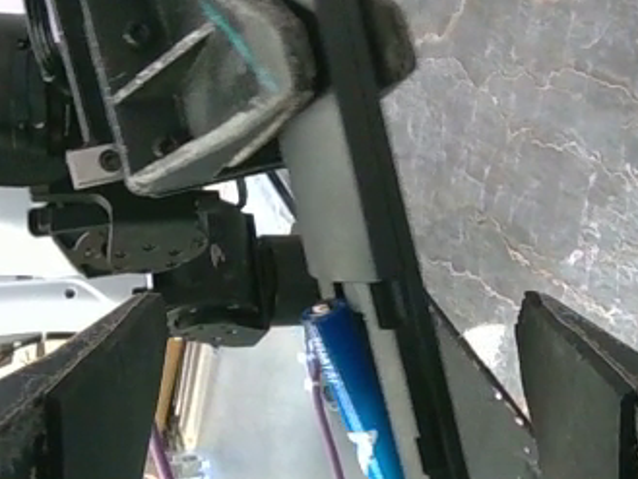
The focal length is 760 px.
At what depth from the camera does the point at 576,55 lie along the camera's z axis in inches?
12.96

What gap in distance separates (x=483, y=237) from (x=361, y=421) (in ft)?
0.85

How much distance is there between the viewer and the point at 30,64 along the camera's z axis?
26.1cm

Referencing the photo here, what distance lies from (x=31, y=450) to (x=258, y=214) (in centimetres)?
62.2

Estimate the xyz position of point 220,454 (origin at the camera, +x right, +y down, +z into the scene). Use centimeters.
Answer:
(-10.8, 23.5, 84.3)

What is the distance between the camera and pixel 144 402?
134 millimetres

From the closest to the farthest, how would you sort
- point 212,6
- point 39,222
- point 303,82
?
point 303,82
point 212,6
point 39,222

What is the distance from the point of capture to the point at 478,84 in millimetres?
400

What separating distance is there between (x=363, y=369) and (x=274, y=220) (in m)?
0.52

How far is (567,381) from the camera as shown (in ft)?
0.38

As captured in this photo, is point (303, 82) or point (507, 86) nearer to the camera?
point (303, 82)

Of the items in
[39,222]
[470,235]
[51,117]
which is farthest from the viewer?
[470,235]

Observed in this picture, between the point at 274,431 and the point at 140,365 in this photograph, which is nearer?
the point at 140,365

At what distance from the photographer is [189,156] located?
166 millimetres

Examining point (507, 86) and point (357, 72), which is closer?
point (357, 72)

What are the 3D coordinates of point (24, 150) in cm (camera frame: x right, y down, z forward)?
(-10.3, -3.1, 26.7)

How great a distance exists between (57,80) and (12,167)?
0.04 metres

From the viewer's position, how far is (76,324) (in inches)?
17.29

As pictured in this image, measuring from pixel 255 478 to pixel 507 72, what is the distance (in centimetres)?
50.2

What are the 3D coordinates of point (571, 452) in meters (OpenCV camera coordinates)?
(0.038, 0.032, 0.113)

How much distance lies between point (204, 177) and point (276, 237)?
1.060 ft

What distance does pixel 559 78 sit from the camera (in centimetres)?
34.0

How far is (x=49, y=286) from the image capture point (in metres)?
0.42
